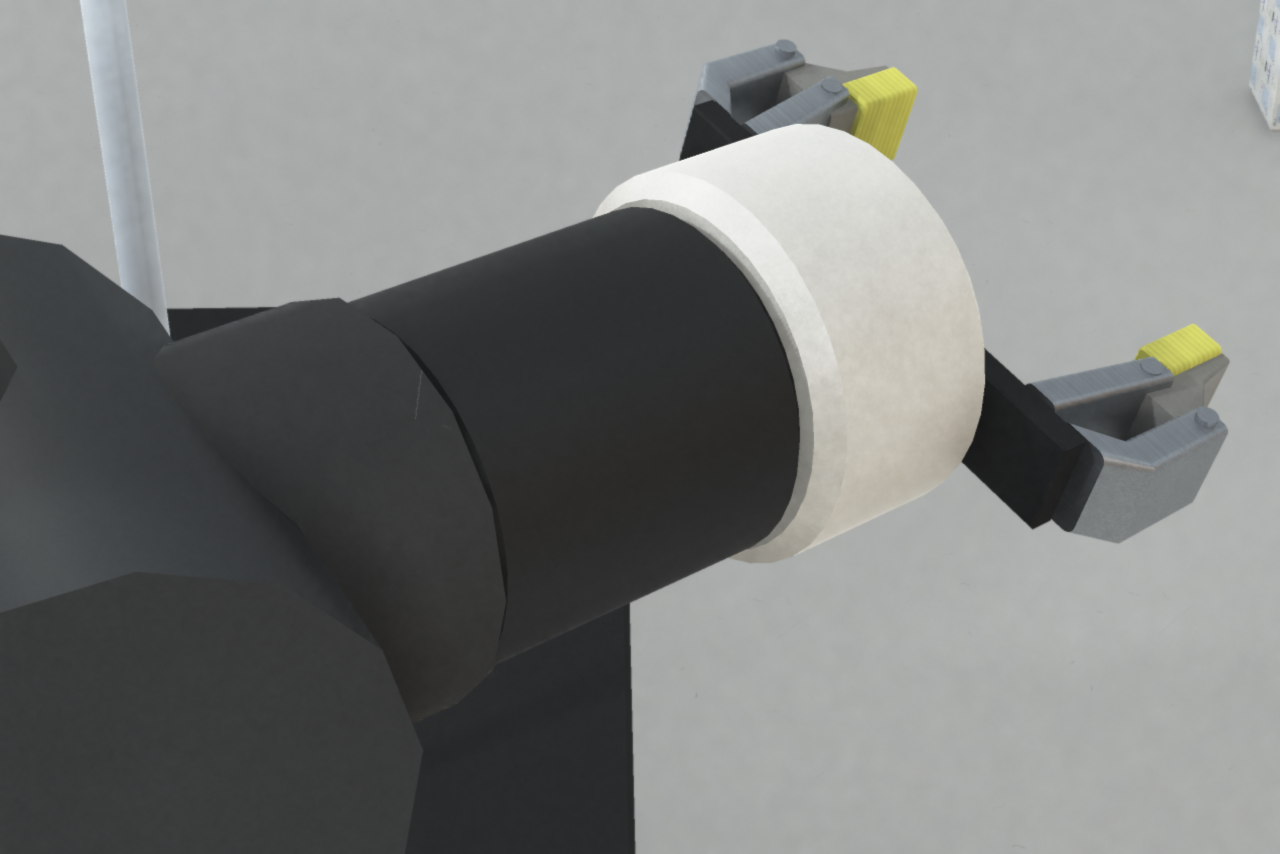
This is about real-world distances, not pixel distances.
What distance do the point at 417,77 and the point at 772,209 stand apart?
6.993 ft

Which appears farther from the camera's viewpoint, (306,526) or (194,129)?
(194,129)

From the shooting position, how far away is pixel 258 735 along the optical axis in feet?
1.17

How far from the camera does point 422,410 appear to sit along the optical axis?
401mm

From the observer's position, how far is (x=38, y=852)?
34.8 centimetres

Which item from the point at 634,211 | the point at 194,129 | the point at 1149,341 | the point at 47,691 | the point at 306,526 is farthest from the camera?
the point at 194,129

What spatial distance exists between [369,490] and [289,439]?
0.048 feet

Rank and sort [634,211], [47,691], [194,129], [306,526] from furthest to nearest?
1. [194,129]
2. [634,211]
3. [306,526]
4. [47,691]

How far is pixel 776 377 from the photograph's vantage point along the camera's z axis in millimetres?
442

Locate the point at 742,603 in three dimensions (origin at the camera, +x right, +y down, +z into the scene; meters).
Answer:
(0.075, 0.129, 1.831)

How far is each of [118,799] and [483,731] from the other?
415 millimetres

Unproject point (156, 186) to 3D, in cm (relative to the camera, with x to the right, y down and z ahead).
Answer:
(-45.4, -22.6, 235.9)

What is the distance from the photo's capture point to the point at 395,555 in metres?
0.39

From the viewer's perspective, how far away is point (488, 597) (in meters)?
0.41

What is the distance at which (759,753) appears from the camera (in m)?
1.70

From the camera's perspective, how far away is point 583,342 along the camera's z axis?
42.4cm

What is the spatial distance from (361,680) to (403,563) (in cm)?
3.7

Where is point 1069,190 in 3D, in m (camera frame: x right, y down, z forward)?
(0.400, -0.220, 2.339)

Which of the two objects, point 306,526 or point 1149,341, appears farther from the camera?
point 1149,341

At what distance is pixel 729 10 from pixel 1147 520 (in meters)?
2.24

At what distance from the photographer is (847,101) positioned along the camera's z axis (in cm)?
53.2

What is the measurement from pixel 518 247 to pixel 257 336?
0.196 feet

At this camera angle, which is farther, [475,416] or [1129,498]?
[1129,498]
